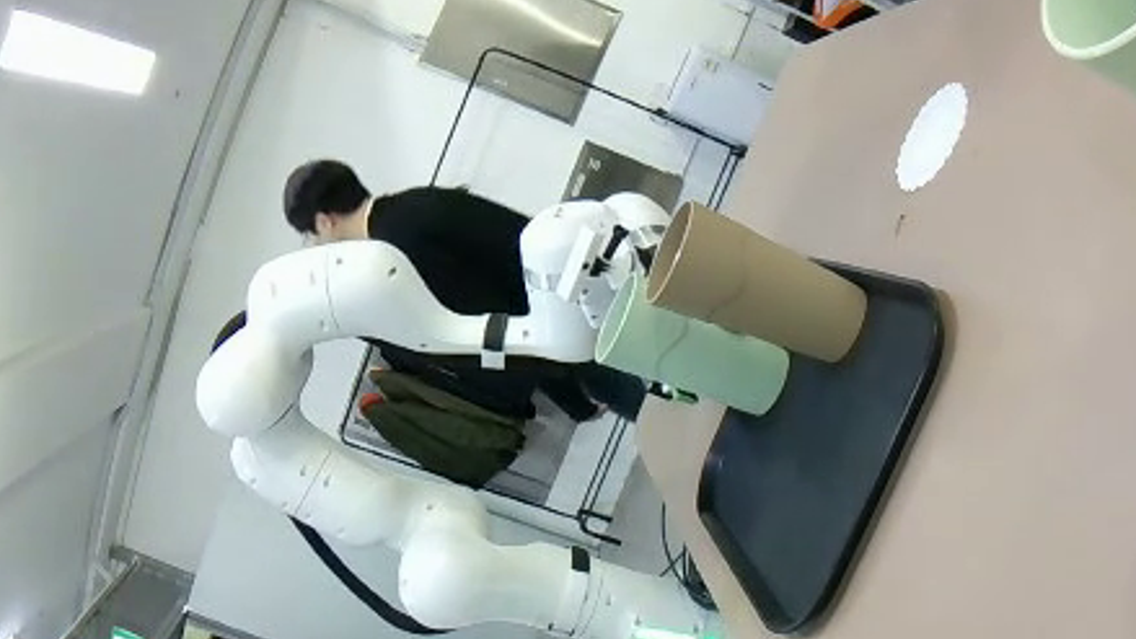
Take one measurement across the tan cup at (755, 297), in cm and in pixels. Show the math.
True size ≈ 6.9 cm
Edges: (744, 333), (774, 245)
Apparent size = √((774 - 744)² + (333 - 245)²) = 93 px
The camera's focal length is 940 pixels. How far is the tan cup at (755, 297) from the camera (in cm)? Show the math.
Distance = focal length × true size / apparent size = 940 × 6.9 / 93 = 69.7 cm
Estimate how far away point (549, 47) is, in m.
4.23
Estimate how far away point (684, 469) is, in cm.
100.6
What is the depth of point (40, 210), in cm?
260.3
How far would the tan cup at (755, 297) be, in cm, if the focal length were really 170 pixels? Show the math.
Distance = focal length × true size / apparent size = 170 × 6.9 / 93 = 12.6 cm
